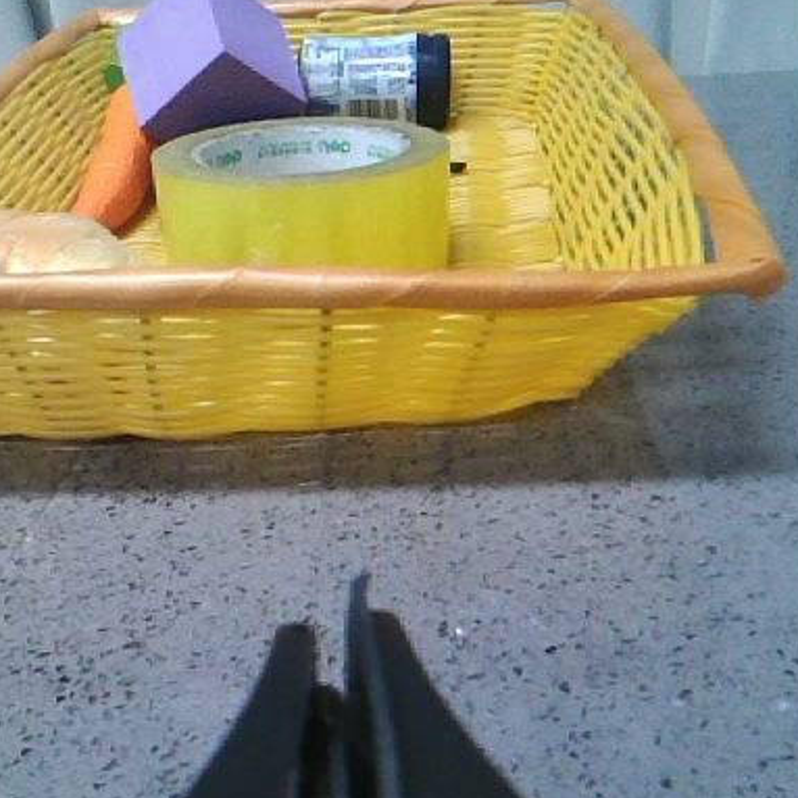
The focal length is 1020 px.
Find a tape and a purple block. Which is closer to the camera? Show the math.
Tape: pixel (301, 190), depth ~ 33.7 cm
Purple block: pixel (207, 51), depth ~ 46.3 cm
Depths: 33.7 < 46.3
Closer to the camera: tape
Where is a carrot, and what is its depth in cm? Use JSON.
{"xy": [113, 157], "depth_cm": 47.3}
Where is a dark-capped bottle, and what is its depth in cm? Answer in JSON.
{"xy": [378, 80], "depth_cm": 53.3}
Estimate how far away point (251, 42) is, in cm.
48.1
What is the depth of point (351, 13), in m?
0.56
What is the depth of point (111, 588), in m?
0.25
